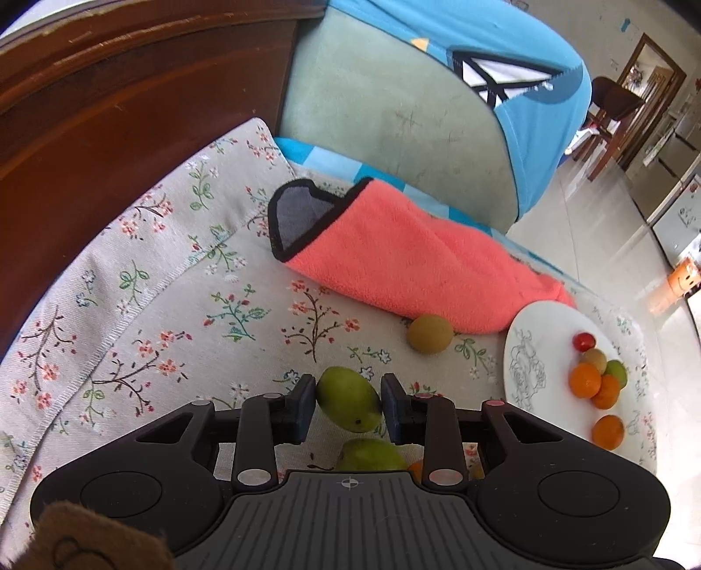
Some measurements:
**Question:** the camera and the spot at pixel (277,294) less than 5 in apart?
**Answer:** no

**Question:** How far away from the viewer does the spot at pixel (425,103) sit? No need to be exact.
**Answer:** ~11 in

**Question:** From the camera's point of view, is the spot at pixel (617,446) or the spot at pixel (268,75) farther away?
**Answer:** the spot at pixel (268,75)

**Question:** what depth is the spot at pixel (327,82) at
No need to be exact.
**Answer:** ~12 in

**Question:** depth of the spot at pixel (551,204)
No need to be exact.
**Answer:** ~48 in

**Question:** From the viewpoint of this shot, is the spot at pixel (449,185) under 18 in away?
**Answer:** yes

